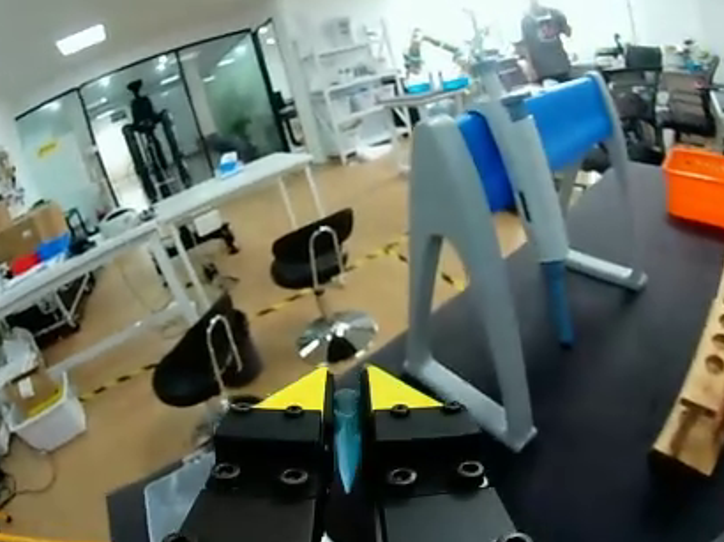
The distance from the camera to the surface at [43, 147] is 3.72 meters.
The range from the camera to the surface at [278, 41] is 4.28 meters.
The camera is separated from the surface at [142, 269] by 3.06 meters.
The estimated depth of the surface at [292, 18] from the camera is 3.86 meters.
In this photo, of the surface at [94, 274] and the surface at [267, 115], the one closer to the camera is the surface at [94, 274].
